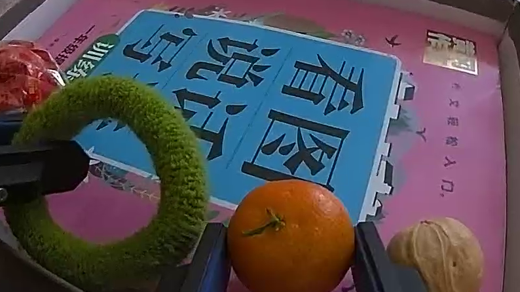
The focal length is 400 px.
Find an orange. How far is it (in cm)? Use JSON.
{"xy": [291, 239], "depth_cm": 10.6}
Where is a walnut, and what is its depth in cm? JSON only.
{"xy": [438, 262], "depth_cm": 11.1}
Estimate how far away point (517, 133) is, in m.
0.173
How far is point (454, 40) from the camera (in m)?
0.226
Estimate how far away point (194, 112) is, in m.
0.186
